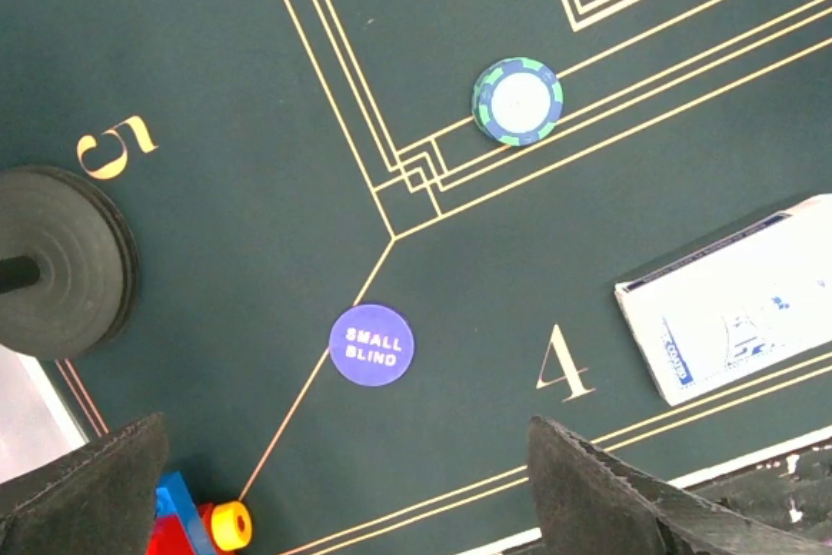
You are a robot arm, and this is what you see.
Do you know how wide the blue small-blind disc is? Use a full sentence.

The width of the blue small-blind disc is 4.8 cm.

What's the z-distance of the blue small-blind disc from the camera? Use a full sentence.

The depth of the blue small-blind disc is 34.5 cm.

